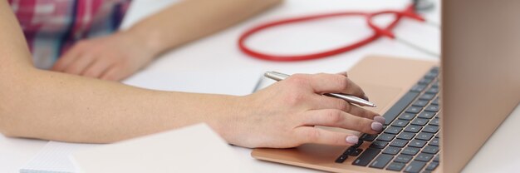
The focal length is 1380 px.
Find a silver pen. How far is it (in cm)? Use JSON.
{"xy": [332, 95], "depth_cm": 163.0}
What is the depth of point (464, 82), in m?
1.47
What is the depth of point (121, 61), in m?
1.94
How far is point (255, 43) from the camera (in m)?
2.04
